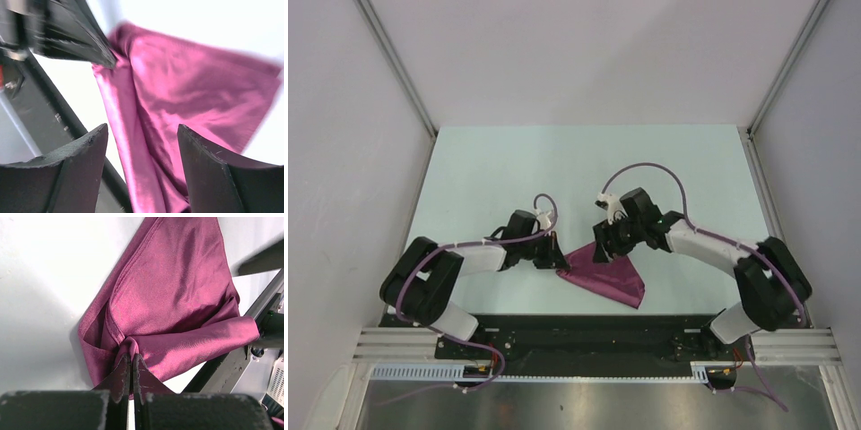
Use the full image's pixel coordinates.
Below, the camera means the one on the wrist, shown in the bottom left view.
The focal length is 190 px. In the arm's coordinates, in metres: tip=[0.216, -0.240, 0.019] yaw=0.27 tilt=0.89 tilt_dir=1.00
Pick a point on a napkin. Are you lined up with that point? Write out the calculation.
Napkin: pixel (171, 300)
Spot straight below the gripper: (119, 352)
Gap right in the image ≈ 0.062 m
Gap up in the image ≈ 0.036 m
Image right, in the arm's axes = (cos(yaw), sin(yaw)) = (cos(0.27), sin(0.27)) = (0.964, 0.267)
Image up, in the arm's axes = (-sin(yaw), cos(yaw)) = (-0.267, 0.964)
Move = gap right × image right + gap up × image up = 0.062 × (0.964, 0.267) + 0.036 × (-0.267, 0.964) = (0.050, 0.051) m
Goal = tip + move = (0.216, -0.240) + (0.050, 0.051) = (0.266, -0.189) m
Length of the move = √(0.050² + 0.051²) = 0.071 m
Lined up (within 0.02 m)? 0.071 ≥ 0.02, so no
